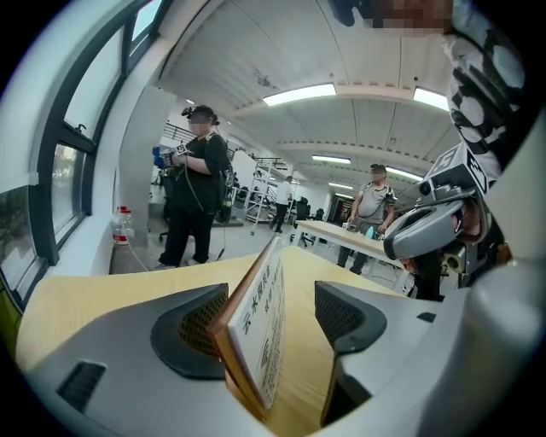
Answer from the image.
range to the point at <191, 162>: 0.77 m
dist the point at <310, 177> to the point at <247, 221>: 3.53 m
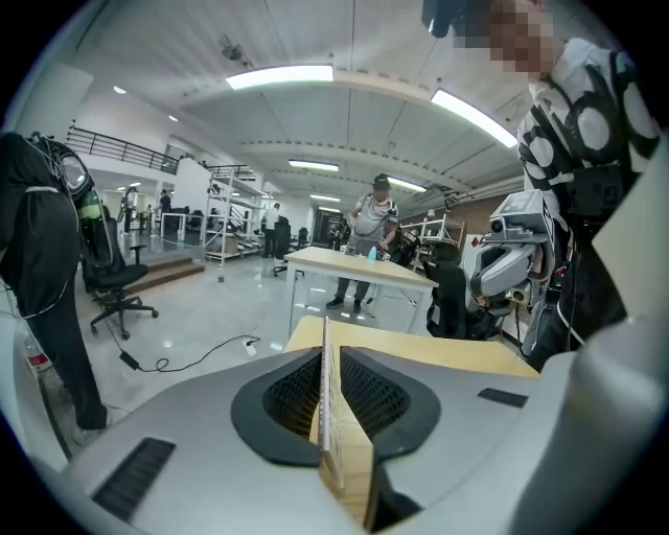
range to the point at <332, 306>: 2.03 m
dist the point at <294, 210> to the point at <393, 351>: 5.77 m
